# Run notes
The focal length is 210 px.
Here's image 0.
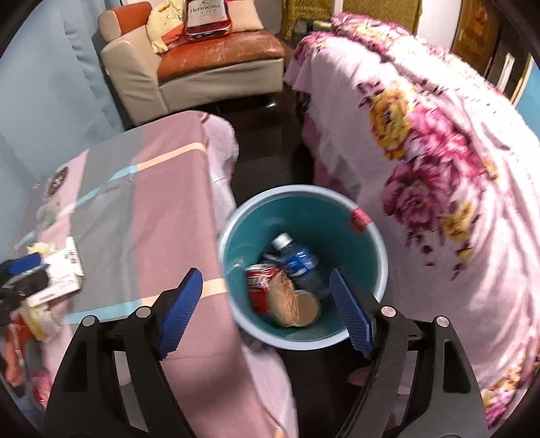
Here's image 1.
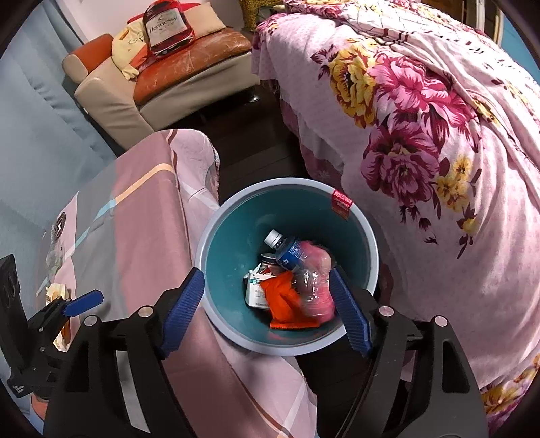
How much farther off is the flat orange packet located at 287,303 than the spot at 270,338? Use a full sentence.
The camera's distance to the flat orange packet located at 287,303 is greater than its distance to the spot at 270,338 by 40 mm.
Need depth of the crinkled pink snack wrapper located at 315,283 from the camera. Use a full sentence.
The z-distance from the camera to the crinkled pink snack wrapper located at 315,283 is 265 mm.
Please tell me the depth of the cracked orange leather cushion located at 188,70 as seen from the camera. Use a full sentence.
From the viewpoint of this photo, the cracked orange leather cushion located at 188,70 is 752 mm away.
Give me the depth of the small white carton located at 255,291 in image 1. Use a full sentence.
The estimated depth of the small white carton located at 255,291 in image 1 from the camera is 341 mm.
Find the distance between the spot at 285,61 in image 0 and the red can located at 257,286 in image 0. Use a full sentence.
The real-world distance between the spot at 285,61 in image 0 and the red can located at 257,286 in image 0 is approximately 1162 mm.
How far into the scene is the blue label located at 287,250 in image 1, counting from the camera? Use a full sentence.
Along the camera's viewing axis, the blue label located at 287,250 in image 1 is 370 mm out.
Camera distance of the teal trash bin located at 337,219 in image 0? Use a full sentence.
The distance from the camera to the teal trash bin located at 337,219 in image 0 is 330 mm.
